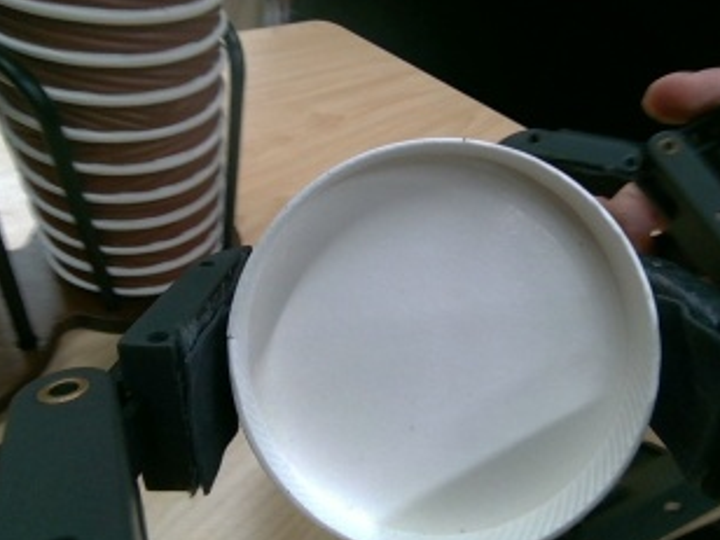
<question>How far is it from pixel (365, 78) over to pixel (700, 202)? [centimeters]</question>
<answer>45.1</answer>
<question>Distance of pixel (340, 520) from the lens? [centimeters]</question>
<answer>7.8</answer>
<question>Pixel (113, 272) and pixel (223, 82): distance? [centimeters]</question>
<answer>9.9</answer>
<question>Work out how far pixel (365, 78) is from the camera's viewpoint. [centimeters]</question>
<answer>53.6</answer>
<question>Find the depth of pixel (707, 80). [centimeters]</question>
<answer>14.8</answer>
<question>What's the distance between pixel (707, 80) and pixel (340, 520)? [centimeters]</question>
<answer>16.0</answer>
